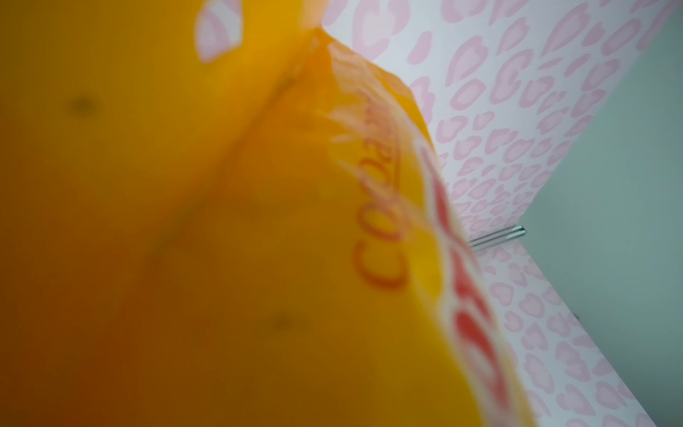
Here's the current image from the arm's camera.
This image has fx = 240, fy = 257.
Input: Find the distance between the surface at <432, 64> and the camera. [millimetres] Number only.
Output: 335
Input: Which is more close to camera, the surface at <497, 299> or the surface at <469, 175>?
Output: surface at <469, 175>
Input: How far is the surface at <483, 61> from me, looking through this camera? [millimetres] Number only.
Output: 358
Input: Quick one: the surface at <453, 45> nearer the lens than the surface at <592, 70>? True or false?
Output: true
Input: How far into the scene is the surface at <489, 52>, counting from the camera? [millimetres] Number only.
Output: 351
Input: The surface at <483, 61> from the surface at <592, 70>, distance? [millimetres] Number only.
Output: 257
